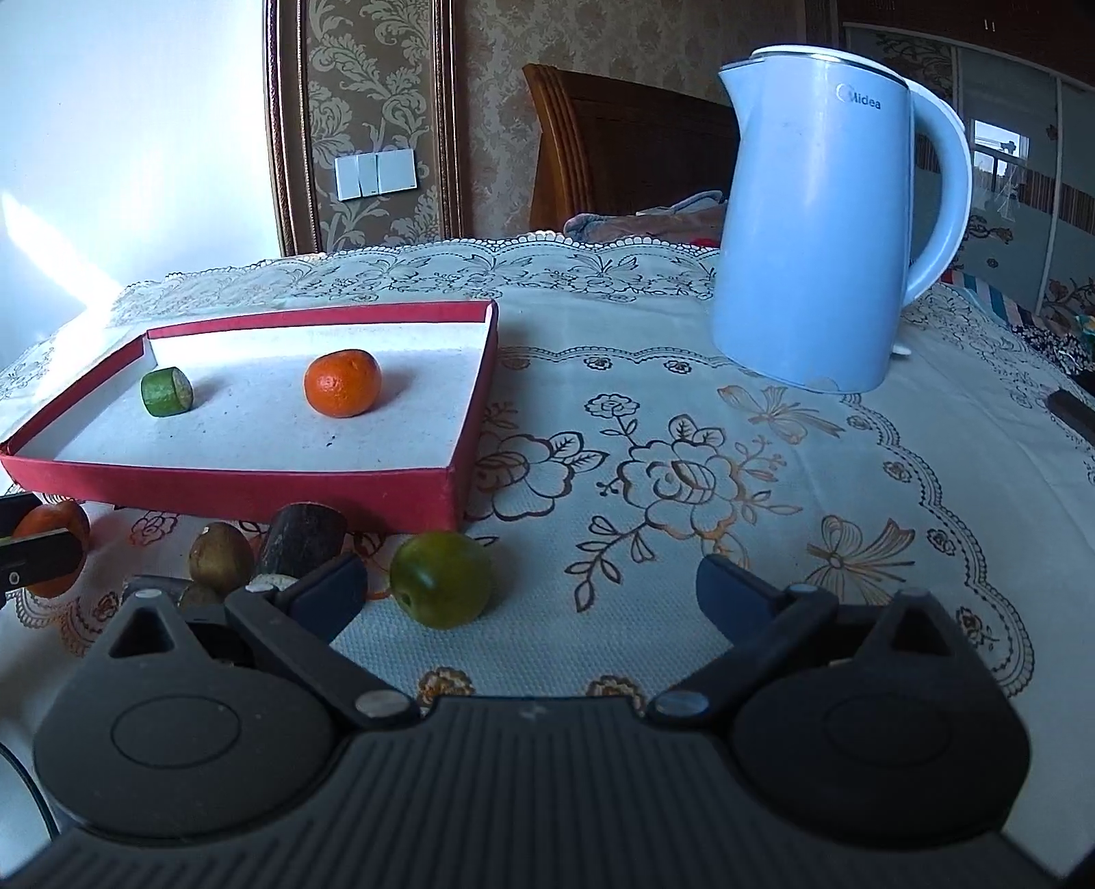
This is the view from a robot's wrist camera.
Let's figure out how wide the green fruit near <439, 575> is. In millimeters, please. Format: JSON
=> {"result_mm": 35}
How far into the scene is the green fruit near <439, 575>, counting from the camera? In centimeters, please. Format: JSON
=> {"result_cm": 15.8}
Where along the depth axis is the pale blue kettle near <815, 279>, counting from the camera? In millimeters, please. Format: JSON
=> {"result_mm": 289}
